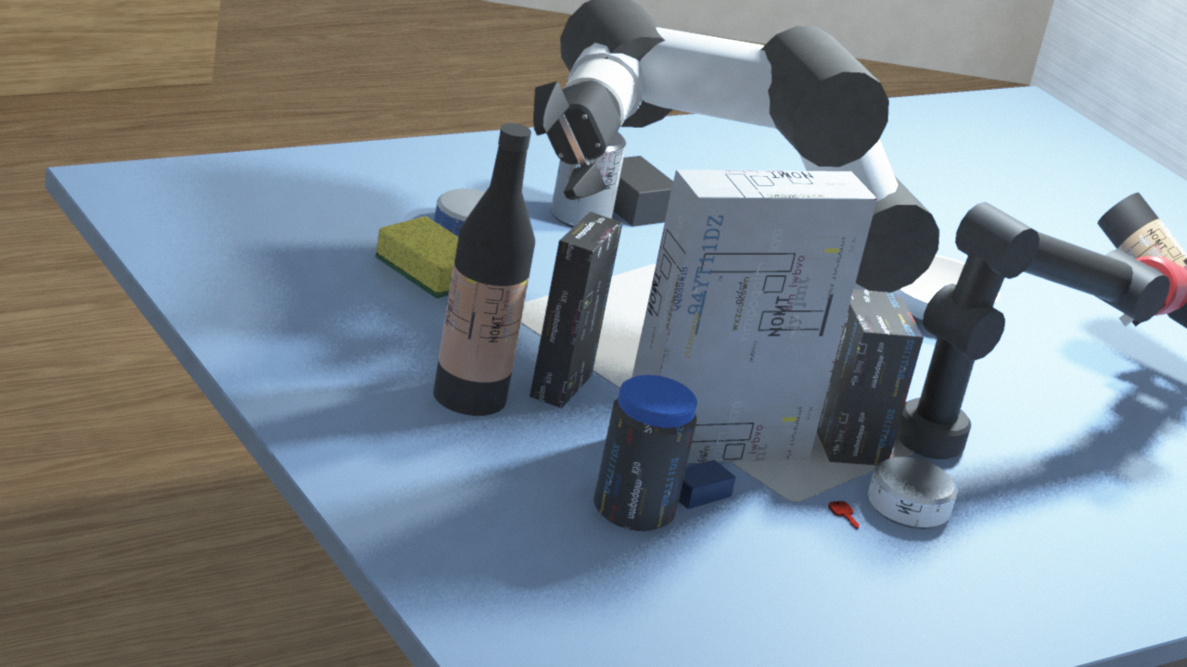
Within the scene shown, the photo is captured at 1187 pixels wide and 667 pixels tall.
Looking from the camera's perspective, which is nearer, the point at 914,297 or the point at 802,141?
the point at 802,141

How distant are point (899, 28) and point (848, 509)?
10.717 ft

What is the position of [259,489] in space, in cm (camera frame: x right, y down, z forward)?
(-49.4, 23.1, 334.3)

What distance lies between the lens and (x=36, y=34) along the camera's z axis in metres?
4.334

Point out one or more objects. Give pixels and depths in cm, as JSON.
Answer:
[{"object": "box", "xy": [870, 379], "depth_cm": 228.0}]

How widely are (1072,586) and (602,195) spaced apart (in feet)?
2.563

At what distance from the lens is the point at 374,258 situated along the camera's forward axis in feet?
8.347

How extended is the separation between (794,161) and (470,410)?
0.871m

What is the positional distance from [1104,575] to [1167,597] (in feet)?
0.207

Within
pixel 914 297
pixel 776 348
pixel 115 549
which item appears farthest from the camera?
pixel 115 549

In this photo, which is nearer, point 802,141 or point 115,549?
point 802,141

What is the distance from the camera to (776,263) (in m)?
2.181

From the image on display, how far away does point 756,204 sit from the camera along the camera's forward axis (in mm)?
2137

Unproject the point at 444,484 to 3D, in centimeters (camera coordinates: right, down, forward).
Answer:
(-14.2, 14.5, 216.2)

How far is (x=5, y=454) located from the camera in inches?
130.21

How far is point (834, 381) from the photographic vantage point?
2330mm

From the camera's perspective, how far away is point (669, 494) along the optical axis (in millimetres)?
2135

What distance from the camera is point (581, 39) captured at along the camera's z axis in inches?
97.63
